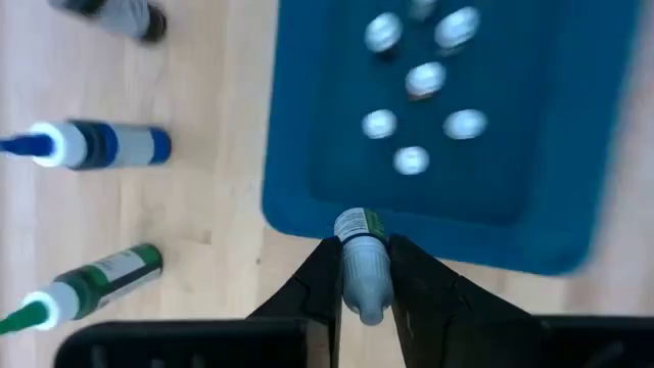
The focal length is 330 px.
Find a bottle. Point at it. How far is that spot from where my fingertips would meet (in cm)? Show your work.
Where the fingertips would meet: pixel (360, 245), depth ≈ 11.0 cm
Bottle: pixel (92, 285), depth ≈ 24.7 cm
Ahead = object depth - fingertip depth = 24.7 - 11.0 = 13.7 cm
Right of the fingertips ≈ -18.9 cm
Down from the fingertips ≈ 5.5 cm
Distance = √(ahead² + right² + down²) = √(13.7² + (-18.9)² + 5.5²) = 24.0 cm
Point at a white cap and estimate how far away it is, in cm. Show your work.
Location: (464, 126)
Opposite edges: (465, 109), (465, 138)
Span in the image = 138 - 109 = 29 px
Real span ≈ 1.8 cm
Distance from the camera = focal length × real span / span in the image = 330 × 1.8 / 29 = 20.5 cm
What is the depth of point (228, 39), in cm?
27.1
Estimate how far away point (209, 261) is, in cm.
30.1
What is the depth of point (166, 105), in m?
0.29
